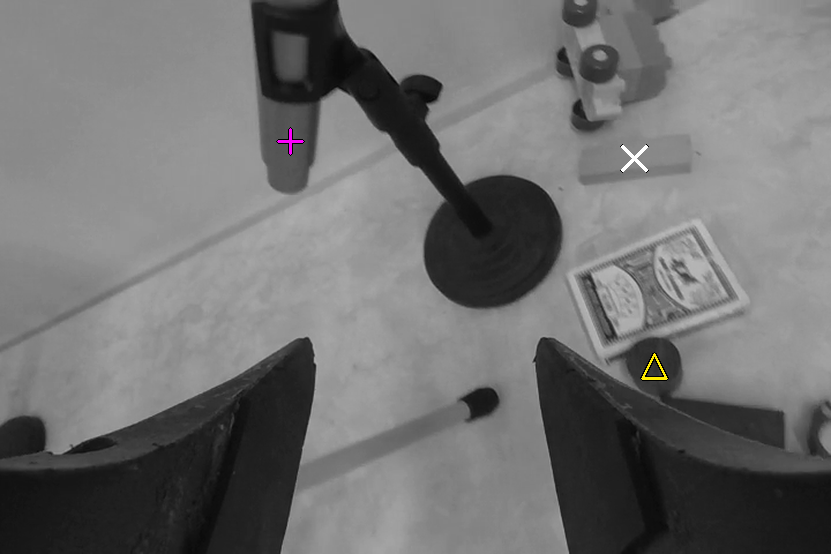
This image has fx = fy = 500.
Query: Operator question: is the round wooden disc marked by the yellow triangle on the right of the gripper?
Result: Yep.
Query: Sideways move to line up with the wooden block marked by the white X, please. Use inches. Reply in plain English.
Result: About 5.8 inches to the right, I think.
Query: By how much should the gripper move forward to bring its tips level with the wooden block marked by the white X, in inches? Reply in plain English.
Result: Around 8.6 inches forward.
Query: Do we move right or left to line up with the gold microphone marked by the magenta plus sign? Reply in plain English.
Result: Left, as far as I can tell.
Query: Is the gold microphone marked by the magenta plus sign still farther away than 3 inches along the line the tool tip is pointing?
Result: Yep.
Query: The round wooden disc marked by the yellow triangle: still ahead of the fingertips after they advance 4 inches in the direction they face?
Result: Nope.
